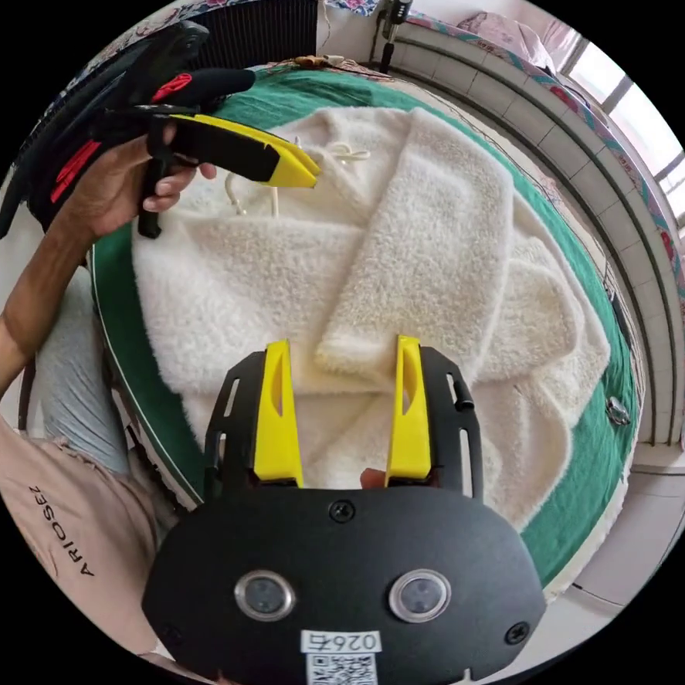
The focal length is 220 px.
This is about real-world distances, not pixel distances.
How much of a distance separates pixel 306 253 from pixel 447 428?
0.173m

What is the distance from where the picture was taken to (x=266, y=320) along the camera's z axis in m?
0.175

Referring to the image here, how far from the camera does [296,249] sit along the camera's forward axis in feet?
0.597

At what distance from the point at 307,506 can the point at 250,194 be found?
27.7 centimetres

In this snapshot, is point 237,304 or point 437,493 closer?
point 437,493

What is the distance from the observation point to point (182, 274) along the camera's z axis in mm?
156

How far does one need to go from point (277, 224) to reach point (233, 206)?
0.069m

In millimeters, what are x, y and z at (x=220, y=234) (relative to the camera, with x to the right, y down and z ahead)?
(-122, -107, 181)

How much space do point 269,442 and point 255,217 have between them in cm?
22.0

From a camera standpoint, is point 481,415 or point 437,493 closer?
point 437,493

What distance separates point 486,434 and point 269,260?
0.847 ft

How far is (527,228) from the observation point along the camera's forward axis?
213mm

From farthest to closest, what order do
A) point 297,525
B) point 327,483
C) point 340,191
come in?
1. point 340,191
2. point 327,483
3. point 297,525

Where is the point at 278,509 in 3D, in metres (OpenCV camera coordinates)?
(-0.017, 0.042, 0.044)

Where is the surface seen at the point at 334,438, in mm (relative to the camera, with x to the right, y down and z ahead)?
(-7, 78, 168)

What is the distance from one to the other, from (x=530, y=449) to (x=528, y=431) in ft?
0.072

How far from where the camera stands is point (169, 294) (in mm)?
145

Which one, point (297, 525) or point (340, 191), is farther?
point (340, 191)

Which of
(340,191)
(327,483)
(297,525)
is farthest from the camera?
(340,191)

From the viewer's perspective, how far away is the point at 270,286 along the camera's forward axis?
179 millimetres

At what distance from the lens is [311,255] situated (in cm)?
18.4

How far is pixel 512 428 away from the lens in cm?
16.1

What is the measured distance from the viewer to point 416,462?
0.060 metres
